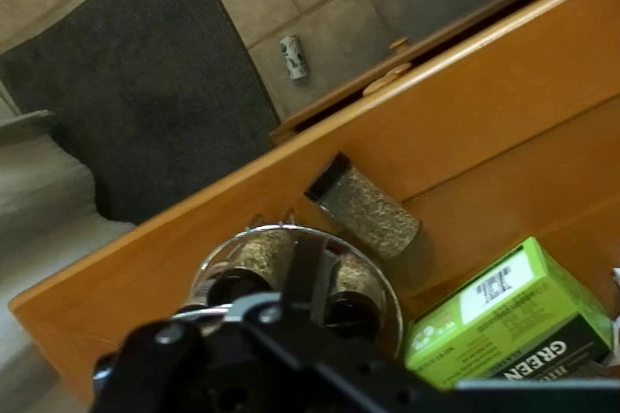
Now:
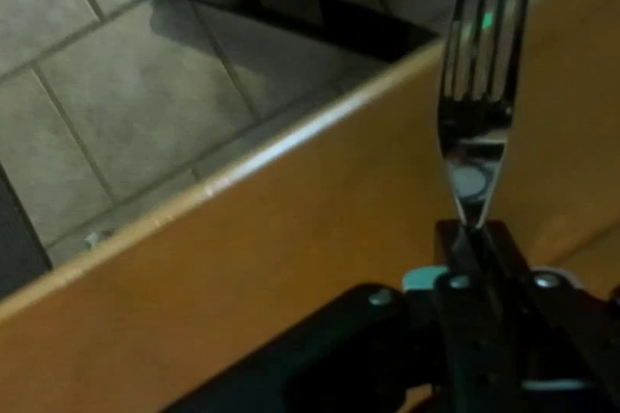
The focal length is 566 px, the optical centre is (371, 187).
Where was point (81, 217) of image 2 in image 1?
[274, 24]
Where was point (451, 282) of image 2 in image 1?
on the gripper
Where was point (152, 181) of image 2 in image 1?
out of view
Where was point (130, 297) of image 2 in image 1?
[507, 54]
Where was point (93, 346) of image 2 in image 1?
[488, 76]
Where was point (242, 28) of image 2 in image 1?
out of view
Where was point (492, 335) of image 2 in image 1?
on the gripper
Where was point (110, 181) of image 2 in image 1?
out of view
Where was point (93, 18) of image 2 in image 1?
out of view
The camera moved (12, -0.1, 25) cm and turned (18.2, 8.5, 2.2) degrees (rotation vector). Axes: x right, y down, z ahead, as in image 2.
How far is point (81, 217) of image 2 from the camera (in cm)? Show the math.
In image 1: (274, 24)
Lens distortion: small
Corrected for the turn = (274, 24) rotated by (-18.2, -8.5, -2.2) degrees = (187, 211)
Parallax in x = 187 - 81 = 106 px
Pixels from centre = 187 - 371 = -184 px
Depth = (focal length * move right - pixels from centre * move ahead) / parallax = (566 * 12 - (-184) * 25) / 106 = (6792 - (-4600)) / 106 = 11392 / 106 = 107.5 cm
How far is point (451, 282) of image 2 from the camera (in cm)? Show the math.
In image 1: it moves with the camera, so can't triangulate
Depth: about 12.8 cm
